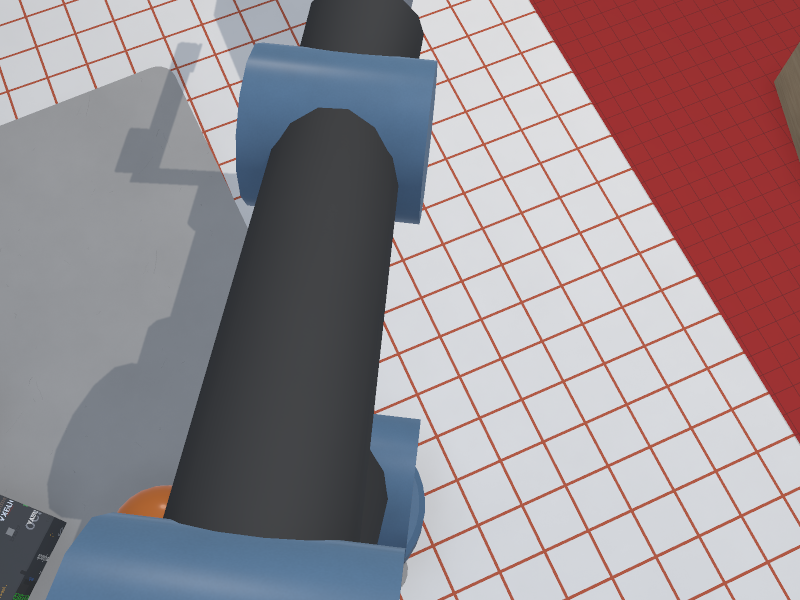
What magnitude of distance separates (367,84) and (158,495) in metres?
0.31

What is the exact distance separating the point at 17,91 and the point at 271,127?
44.2 centimetres

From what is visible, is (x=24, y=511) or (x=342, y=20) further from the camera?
(x=24, y=511)

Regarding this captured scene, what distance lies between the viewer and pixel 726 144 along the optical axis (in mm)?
1829

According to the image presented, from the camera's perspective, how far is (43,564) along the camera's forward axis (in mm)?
628

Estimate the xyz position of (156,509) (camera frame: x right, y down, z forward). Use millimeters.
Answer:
(-154, 132, 586)

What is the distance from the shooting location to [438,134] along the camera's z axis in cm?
76.4

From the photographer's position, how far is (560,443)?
668 mm

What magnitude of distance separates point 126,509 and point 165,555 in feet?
1.21

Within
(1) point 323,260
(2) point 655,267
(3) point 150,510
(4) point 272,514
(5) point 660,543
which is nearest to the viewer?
(4) point 272,514

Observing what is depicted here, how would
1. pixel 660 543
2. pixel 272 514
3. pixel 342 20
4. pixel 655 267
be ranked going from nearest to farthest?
pixel 272 514
pixel 342 20
pixel 660 543
pixel 655 267

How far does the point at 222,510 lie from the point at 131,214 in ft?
1.67

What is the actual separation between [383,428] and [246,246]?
0.18 m

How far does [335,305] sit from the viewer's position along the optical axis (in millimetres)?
339

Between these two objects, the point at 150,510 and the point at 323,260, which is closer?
the point at 323,260

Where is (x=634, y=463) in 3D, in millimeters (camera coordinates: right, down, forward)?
(168, 117, 663)

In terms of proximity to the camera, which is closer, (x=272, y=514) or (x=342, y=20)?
(x=272, y=514)

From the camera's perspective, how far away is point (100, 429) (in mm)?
668

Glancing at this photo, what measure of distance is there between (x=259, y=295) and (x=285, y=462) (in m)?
0.08

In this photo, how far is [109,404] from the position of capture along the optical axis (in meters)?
0.68

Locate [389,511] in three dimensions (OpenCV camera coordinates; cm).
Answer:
(-0.6, 11.4, 50.2)

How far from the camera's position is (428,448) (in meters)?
0.67

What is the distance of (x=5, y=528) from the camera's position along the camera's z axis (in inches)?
24.23
